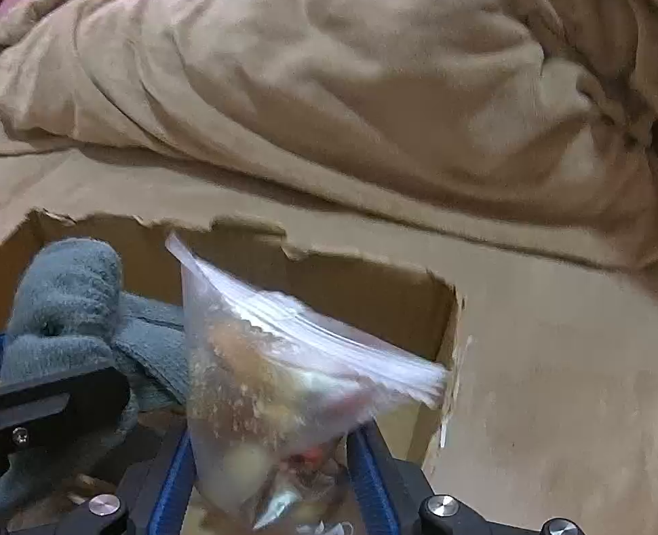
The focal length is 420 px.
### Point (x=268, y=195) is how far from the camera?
It's roughly 32.9cm from the lens.

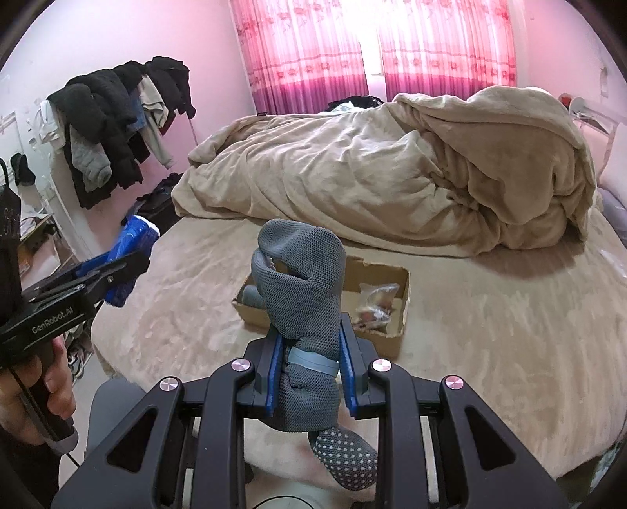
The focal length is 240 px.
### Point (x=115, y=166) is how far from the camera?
It's roughly 89.8cm from the lens.

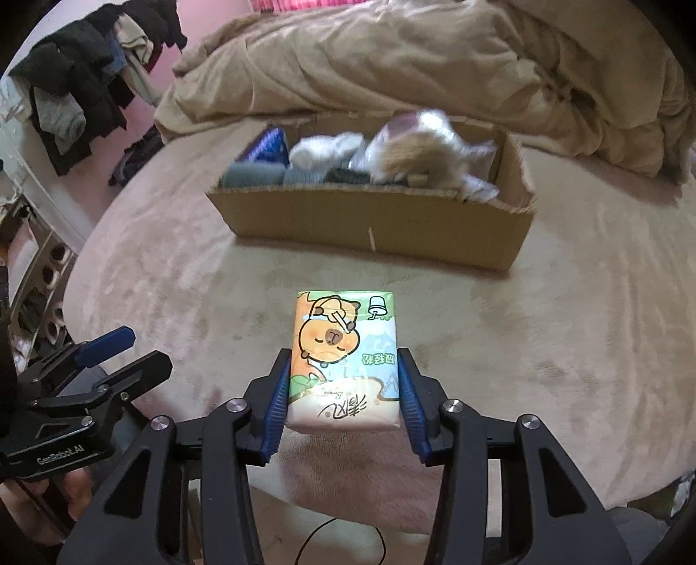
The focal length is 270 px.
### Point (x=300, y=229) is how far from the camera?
It's roughly 21.5cm from the lens.

